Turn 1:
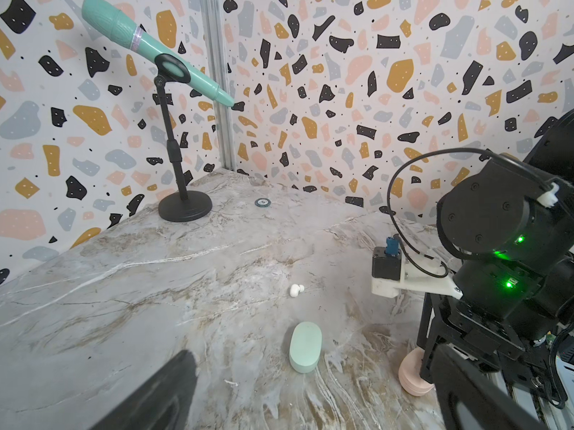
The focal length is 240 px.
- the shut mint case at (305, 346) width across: 1.6 in
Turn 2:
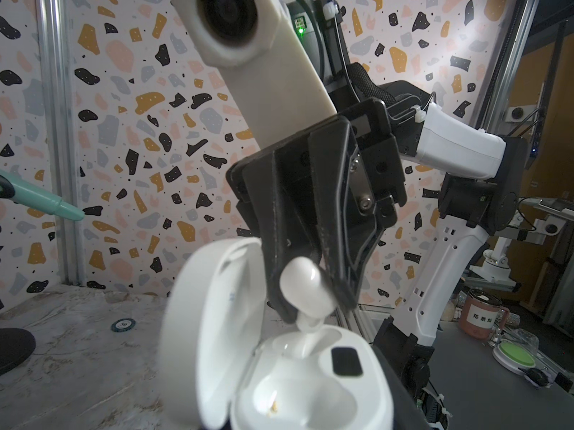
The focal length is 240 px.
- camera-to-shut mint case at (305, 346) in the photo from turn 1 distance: 12.4 in
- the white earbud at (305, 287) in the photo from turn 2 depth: 3.0 in
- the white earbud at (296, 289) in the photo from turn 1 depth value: 15.9 in
